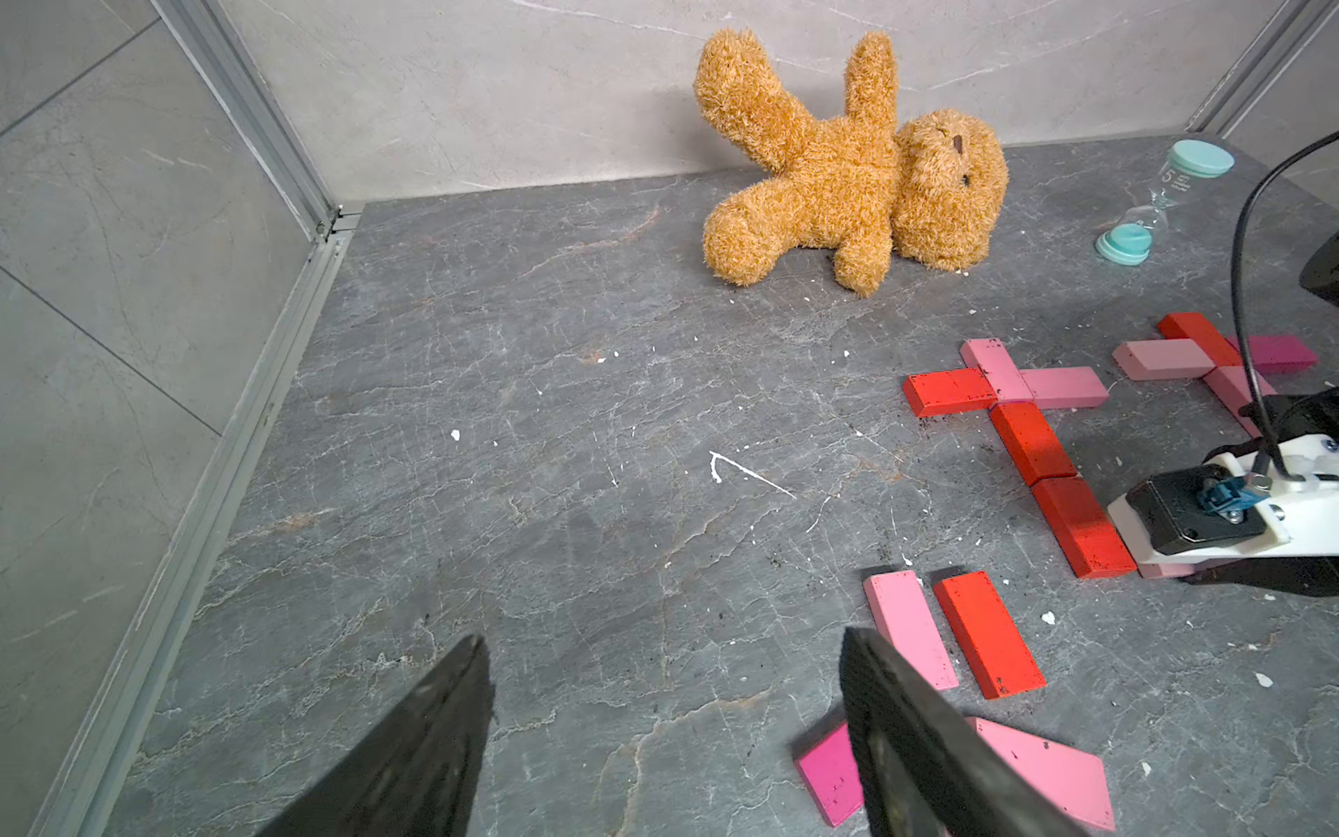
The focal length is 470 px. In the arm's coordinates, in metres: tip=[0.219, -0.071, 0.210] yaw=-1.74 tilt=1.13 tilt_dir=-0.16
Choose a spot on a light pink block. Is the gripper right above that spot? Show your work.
Light pink block: at (895, 594)
Going straight down, the gripper lands at: (674, 742)
Gap right in the picture ≈ 0.135 m
Gap up in the picture ≈ 0.068 m
Picture right, in the arm's axes = (cos(yaw), sin(yaw)) = (cos(-1.74), sin(-1.74)) = (-0.168, -0.986)
Picture up, in the arm's axes = (-sin(yaw), cos(yaw)) = (0.986, -0.168)
Move = gap right * picture right + gap up * picture up = 0.135 * (-0.168, -0.986) + 0.068 * (0.986, -0.168) = (0.044, -0.145) m
Goal = tip + move = (0.219, -0.071) + (0.044, -0.145) = (0.263, -0.216) m
Length of the move = sqrt(0.044^2 + (-0.145)^2) = 0.152 m
Lined up (within 0.02 m)? 0.152 >= 0.02, so no
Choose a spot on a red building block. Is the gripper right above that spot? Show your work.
Red building block: at (1034, 448)
Going straight down, the gripper lands at: (674, 742)
Gap right in the picture ≈ 0.263 m
Gap up in the picture ≈ 0.162 m
Picture right, in the arm's axes = (cos(yaw), sin(yaw)) = (cos(-1.74), sin(-1.74)) = (-0.168, -0.986)
Picture up, in the arm's axes = (-sin(yaw), cos(yaw)) = (0.986, -0.168)
Move = gap right * picture right + gap up * picture up = 0.263 * (-0.168, -0.986) + 0.162 * (0.986, -0.168) = (0.116, -0.287) m
Goal = tip + move = (0.219, -0.071) + (0.116, -0.287) = (0.335, -0.358) m
Length of the move = sqrt(0.116^2 + (-0.287)^2) = 0.310 m
Lined up (within 0.02 m)? 0.310 >= 0.02, so no
